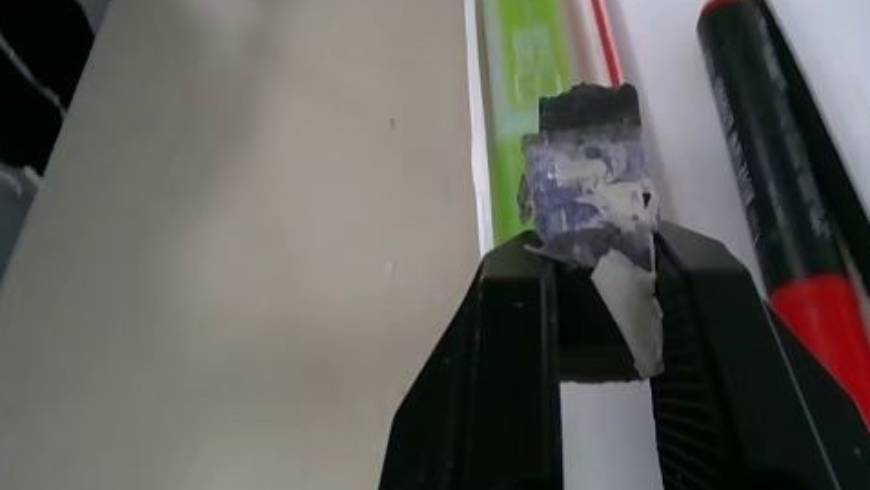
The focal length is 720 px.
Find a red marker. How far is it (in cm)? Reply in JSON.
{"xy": [799, 263], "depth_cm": 15.4}
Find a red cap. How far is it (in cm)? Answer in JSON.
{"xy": [816, 308], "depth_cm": 14.9}
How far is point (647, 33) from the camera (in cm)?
22.5
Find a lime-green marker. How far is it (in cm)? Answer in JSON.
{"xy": [525, 22], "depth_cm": 21.4}
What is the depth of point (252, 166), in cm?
20.4
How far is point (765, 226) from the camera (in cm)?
16.4
